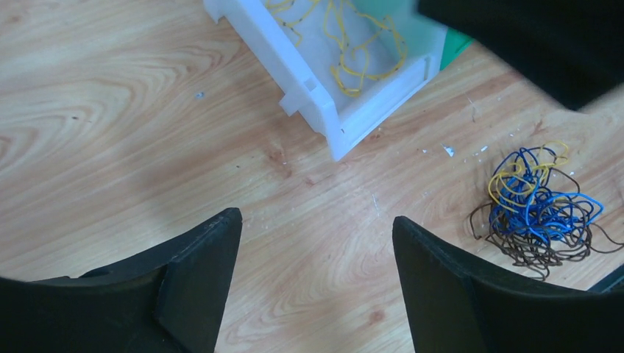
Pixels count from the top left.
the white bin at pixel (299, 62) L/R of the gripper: left
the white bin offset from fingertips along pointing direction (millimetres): 92
